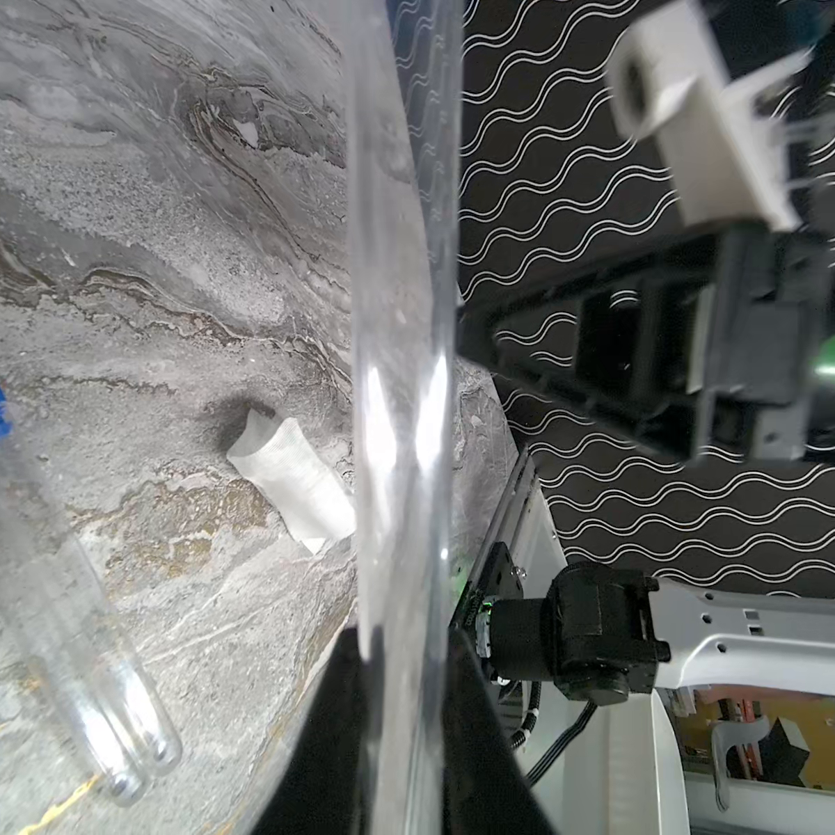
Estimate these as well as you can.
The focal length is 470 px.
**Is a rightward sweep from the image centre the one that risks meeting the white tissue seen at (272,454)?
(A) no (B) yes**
A

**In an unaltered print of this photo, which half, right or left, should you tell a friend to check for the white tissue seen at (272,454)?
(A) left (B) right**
A

